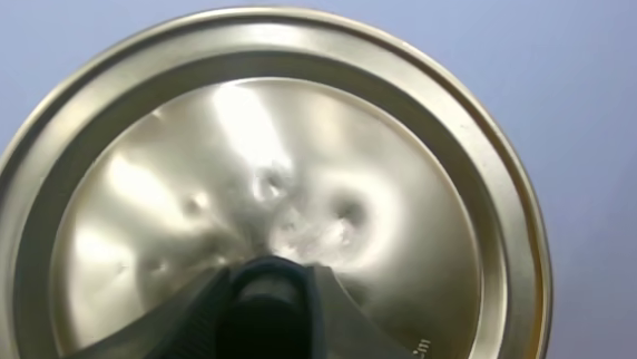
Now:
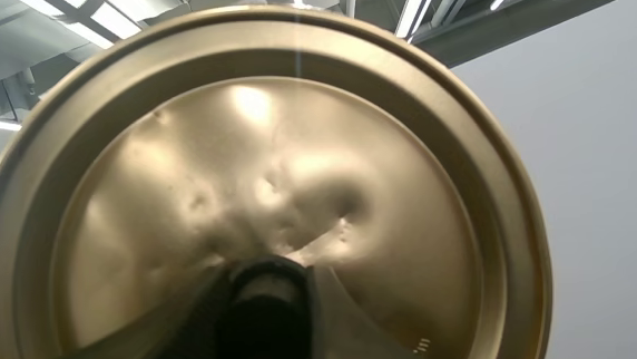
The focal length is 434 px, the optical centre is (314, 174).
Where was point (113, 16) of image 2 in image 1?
out of view
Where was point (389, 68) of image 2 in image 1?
moved
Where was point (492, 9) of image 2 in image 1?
out of view
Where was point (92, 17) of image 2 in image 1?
out of view
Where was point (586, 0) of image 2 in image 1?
out of view
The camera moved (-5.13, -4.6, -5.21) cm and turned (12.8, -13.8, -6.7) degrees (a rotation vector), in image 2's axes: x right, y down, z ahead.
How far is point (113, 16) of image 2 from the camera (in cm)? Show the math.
Same point in image 1: out of view, so can't triangulate
Estimated depth ≈ 138.2 cm
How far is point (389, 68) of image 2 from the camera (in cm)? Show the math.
Same point in image 1: it moved, so can't triangulate
Estimated depth ≈ 15.1 cm
